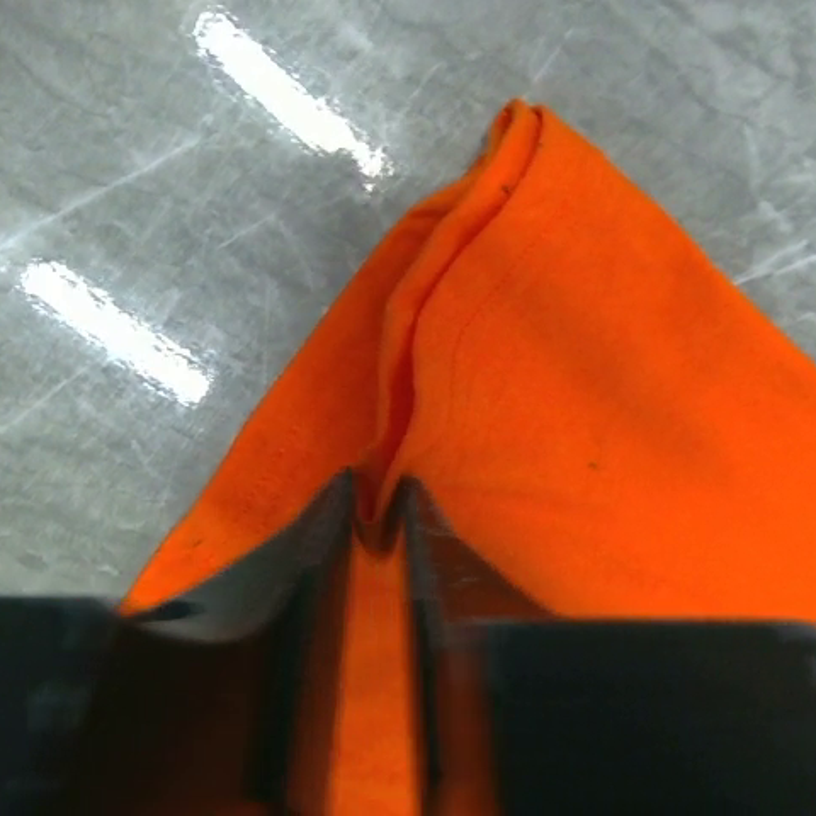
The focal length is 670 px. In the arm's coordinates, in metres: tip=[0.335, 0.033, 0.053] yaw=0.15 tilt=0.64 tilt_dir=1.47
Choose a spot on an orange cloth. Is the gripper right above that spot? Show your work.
Orange cloth: pixel (536, 349)
Going straight down, the gripper lands at: (361, 446)
Gap right in the picture ≈ 0.048 m
Gap up in the picture ≈ 0.026 m
Picture right, in the arm's axes = (cos(yaw), sin(yaw)) = (cos(0.15), sin(0.15)) = (0.989, 0.149)
Picture up, in the arm's axes = (-sin(yaw), cos(yaw)) = (-0.149, 0.989)
Move = gap right × picture right + gap up × picture up = 0.048 × (0.989, 0.149) + 0.026 × (-0.149, 0.989) = (0.044, 0.033) m
New position = tip + move = (0.335, 0.033) + (0.044, 0.033) = (0.379, 0.066) m
Length of the move = √(0.044² + 0.033²) = 0.055 m
Lined up (within 0.02 m)? 0.055 ≥ 0.02, so no
